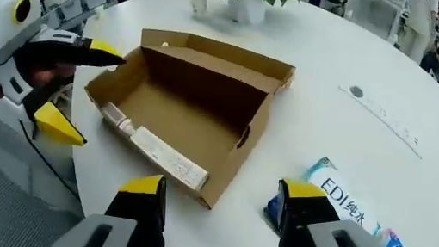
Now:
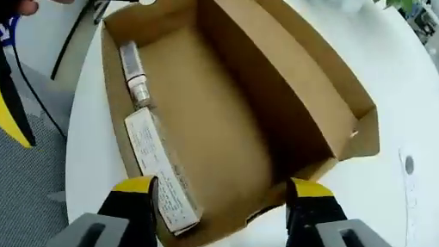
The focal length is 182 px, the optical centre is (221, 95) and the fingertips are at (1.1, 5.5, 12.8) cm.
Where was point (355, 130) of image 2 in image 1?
[283, 85]
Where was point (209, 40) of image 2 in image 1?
[164, 84]
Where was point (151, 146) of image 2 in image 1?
[155, 144]
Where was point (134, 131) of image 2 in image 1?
[139, 140]
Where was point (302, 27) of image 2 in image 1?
[227, 49]
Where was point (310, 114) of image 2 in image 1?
[247, 83]
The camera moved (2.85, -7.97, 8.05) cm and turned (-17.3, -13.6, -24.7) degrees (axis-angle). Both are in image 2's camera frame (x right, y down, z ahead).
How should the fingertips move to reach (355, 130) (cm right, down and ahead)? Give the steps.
Match in image 1: (283, 85)
Lens distortion: too large to triangulate
Estimated depth ≈ 18.1 cm
Right of the camera ≈ 16.8 cm
Down from the camera ≈ 4.4 cm
From the fingertips = (right, down, depth) - fingertips = (16.8, 4.4, 18.1) - (1.1, 5.5, 12.8) = (15.7, -1.1, 5.3) cm
Would the fingertips close on that exact spot? no
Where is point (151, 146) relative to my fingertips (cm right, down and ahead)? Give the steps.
Match in image 1: (155, 144)
Lens distortion: small
Corrected for the turn = (155, 144) rotated by (17.3, 13.6, 24.7) degrees = (199, 67)
Disparity in y = 67 - 146 = -79 px
Pixels from centre = 67 - 95 = -28 px
Depth = (focal length * move down - pixels from centre * move ahead) / disparity = (182 * (-7.97) - (-28) * 8.05) / (-79) = (-1450.54 - (-225.4)) / (-79) = -1225.14 / (-79) = 15.5 cm
Right of the camera ≈ -6.5 cm
Down from the camera ≈ 4.7 cm
From the fingertips = (right, down, depth) - fingertips = (-6.5, 4.7, 15.5) - (1.1, 5.5, 12.8) = (-7.6, -0.8, 2.7) cm
Would the fingertips close on that exact spot? no
